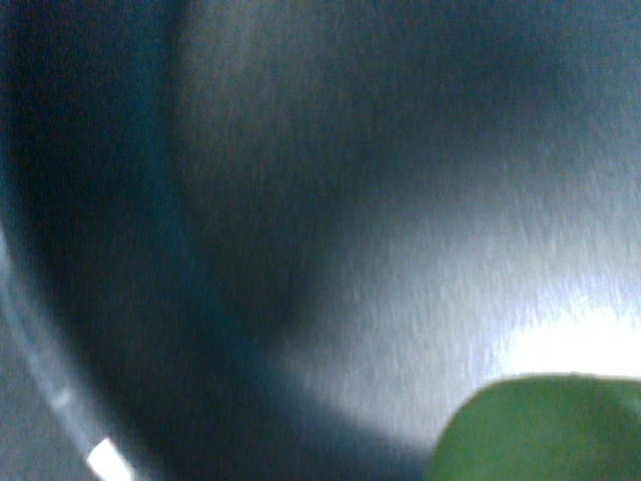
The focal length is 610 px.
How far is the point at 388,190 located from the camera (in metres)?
0.150

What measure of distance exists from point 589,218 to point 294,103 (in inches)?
3.03

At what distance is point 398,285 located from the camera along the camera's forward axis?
14.9 cm

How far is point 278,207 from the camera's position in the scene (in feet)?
0.496

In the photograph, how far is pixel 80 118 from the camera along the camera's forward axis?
0.140 m

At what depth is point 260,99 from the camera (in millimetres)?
152

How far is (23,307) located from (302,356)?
6.3 cm

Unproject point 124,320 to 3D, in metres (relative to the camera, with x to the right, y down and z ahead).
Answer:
(-0.043, 0.017, 0.134)

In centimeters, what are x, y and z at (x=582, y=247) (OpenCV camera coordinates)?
(6.3, 0.1, 14.8)

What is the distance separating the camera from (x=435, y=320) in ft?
0.488

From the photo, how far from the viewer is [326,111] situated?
5.96 inches

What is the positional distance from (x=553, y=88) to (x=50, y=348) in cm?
12.8

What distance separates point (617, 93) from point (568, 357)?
2.55 inches

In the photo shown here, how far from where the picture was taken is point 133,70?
148mm

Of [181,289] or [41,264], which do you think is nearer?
[41,264]

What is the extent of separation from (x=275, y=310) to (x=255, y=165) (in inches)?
1.43

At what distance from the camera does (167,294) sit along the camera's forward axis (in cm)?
14.4

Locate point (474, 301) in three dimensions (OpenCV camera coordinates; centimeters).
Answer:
(3.7, 1.5, 14.9)

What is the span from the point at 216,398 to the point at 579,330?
0.287ft

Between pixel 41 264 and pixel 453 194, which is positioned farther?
pixel 453 194
